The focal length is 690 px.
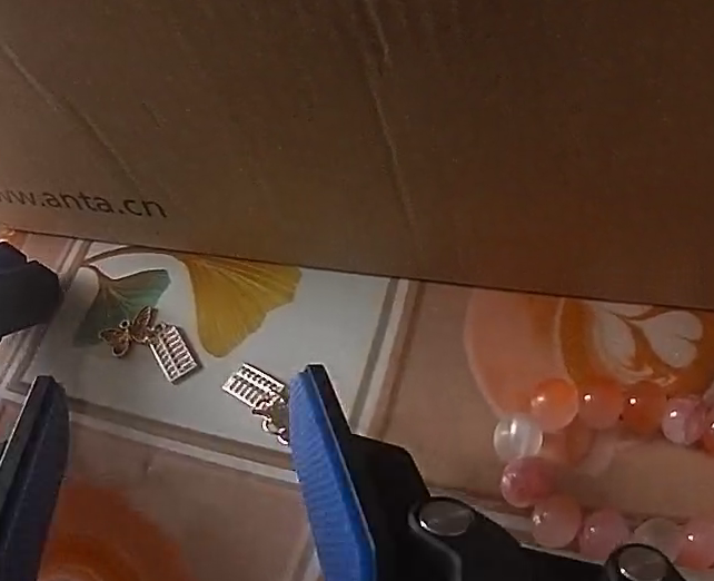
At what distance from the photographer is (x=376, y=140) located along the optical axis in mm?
120

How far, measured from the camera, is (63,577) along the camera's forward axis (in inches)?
5.33

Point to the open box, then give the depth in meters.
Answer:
[516, 70], 0.097 meters

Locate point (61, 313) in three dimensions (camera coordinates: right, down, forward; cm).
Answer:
(-8.1, 0.7, 17.8)

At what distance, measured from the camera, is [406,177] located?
127 millimetres

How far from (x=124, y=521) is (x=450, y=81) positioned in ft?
0.37

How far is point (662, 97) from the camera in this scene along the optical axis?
0.09m

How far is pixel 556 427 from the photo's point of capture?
13.0cm

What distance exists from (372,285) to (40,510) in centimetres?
9.3

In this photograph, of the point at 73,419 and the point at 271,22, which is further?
the point at 73,419

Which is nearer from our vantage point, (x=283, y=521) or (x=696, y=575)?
(x=696, y=575)

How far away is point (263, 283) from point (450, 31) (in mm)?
92

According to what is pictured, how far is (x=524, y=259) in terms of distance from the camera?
14.1 centimetres

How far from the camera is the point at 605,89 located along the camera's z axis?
0.312ft

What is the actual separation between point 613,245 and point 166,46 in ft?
0.30

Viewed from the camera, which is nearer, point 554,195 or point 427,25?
point 427,25

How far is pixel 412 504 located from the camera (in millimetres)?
90

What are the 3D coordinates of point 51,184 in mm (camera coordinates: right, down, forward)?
(-80, -28, 166)

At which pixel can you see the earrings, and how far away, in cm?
(171, 354), 16.3 cm
